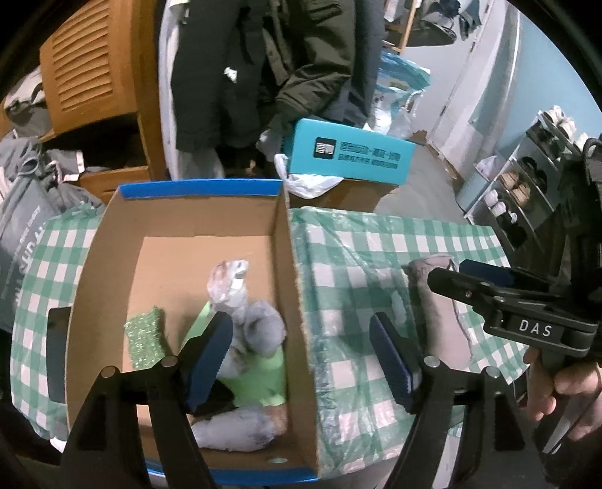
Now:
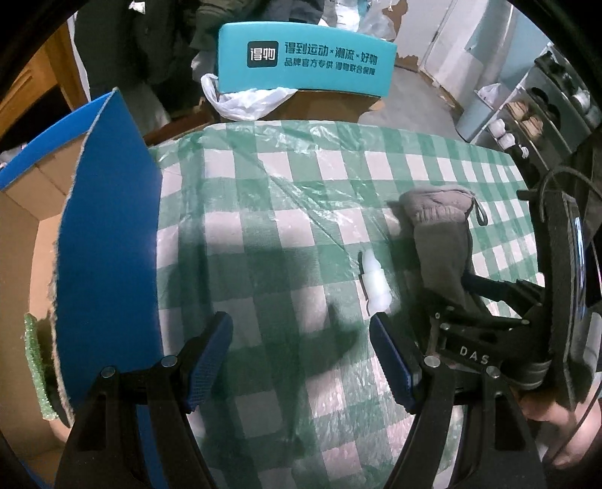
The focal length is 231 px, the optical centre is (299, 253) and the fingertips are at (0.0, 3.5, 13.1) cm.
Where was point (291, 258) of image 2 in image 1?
[356, 293]
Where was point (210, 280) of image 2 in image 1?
[319, 300]
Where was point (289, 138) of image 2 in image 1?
[352, 223]
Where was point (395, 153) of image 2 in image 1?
[409, 235]
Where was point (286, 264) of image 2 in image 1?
[354, 296]
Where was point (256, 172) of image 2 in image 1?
[336, 243]
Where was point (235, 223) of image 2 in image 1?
[329, 271]
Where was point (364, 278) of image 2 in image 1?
[392, 306]
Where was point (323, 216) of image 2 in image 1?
[370, 271]
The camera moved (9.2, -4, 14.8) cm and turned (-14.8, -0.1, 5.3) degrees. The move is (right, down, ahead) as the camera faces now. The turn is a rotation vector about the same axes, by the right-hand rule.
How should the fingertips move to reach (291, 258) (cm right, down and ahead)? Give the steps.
Match in image 1: (356, 293)
Lens distortion: small
Without the rotation = (356, 293) rotated by (14.8, 0.1, -5.3) degrees = (357, 228)
Parallax in x = 357 − 291 = 66 px
Pixels from centre = 357 − 299 = 58 px
Depth = (focal length × move right − pixels from centre × move ahead) ÷ parallax = (231 × 9.2 − 58 × 14.8) ÷ 66 = (2125.2 − 858.4) ÷ 66 = 1266.8 ÷ 66 = 19.2 cm
Right of the camera = (x − centre x) × depth ÷ focal length = (291 − 299) × 19.2 ÷ 231 = -0.7 cm
Down from the camera = (y − centre y) × depth ÷ focal length = (258 − 253) × 19.2 ÷ 231 = 0.4 cm
From the fingertips = (right, down, depth) − fingertips = (-0.7, 0.4, 19.2) − (0.0, 3.5, 13.1) = (-0.7, -3.1, 6.1) cm
Between the fingers? no
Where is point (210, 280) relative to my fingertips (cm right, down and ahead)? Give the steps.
Match in image 1: (319, 300)
Lens distortion: small
Without the rotation = (319, 300) rotated by (14.8, 0.1, -5.3) degrees = (320, 238)
Parallax in x = 320 − 210 = 110 px
Pixels from centre = 320 − 299 = 21 px
Depth = (focal length × move right − pixels from centre × move ahead) ÷ parallax = (231 × 9.2 − 21 × 14.8) ÷ 110 = (2125.2 − 310.8) ÷ 110 = 1814.4 ÷ 110 = 16.5 cm
Right of the camera ≈ -6.8 cm
Down from the camera ≈ 2.0 cm
From the fingertips = (right, down, depth) − fingertips = (-6.8, 2.0, 16.5) − (0.0, 3.5, 13.1) = (-6.8, -1.5, 3.4) cm
Between the fingers? no
